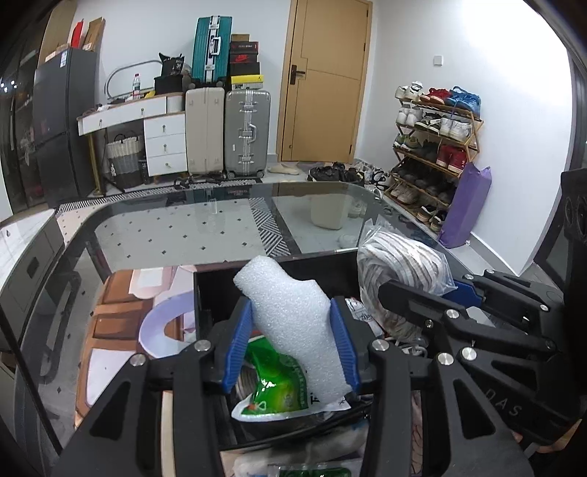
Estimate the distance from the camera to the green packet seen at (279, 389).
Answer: 102 mm.
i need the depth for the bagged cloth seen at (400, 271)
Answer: 118 mm.
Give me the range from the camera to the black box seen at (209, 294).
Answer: 157 mm.
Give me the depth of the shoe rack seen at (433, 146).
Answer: 1270 mm.
